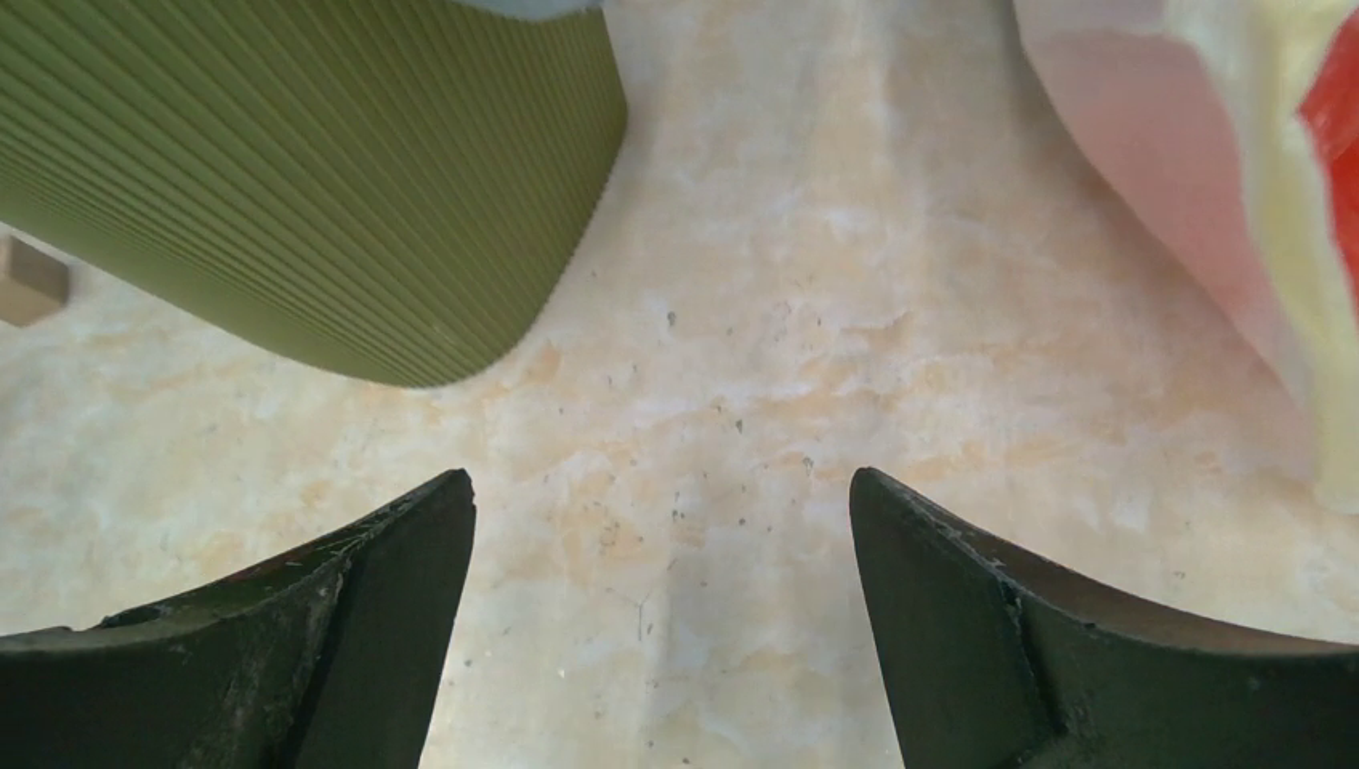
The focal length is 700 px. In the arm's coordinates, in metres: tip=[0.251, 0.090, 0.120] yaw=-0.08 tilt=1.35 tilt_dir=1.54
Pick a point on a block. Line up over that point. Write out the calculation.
Block: pixel (36, 276)
Spot straight below the gripper: (734, 584)
Gap right in the picture ≈ -0.360 m
Gap up in the picture ≈ 0.170 m
Picture right, in the arm's axes = (cos(yaw), sin(yaw)) = (cos(-0.08), sin(-0.08)) = (0.997, -0.080)
Picture up, in the arm's axes = (-sin(yaw), cos(yaw)) = (0.080, 0.997)
Move = gap right × picture right + gap up × picture up = -0.360 × (0.997, -0.080) + 0.170 × (0.080, 0.997) = (-0.345, 0.198) m
New position = tip + move = (0.251, 0.090) + (-0.345, 0.198) = (-0.094, 0.288) m
Distance to move = √((-0.345)² + 0.198²) = 0.398 m
Already lined up (within 0.02 m)? 0.398 ≥ 0.02, so no
